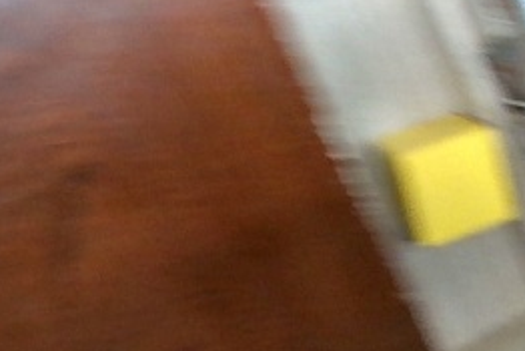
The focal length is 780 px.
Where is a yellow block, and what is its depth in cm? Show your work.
Location: (449, 165)
Endpoints: (435, 121), (471, 234)
Span in the image = √((471 - 435)² + (234 - 121)²) = 119 px
Actual span ≈ 8.0 cm
Distance from the camera = focal length · actual span / span in the image = 780 · 8.0 / 119 = 52.4 cm
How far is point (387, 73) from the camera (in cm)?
53.7
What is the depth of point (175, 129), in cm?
31.1
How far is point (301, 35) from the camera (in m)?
0.522
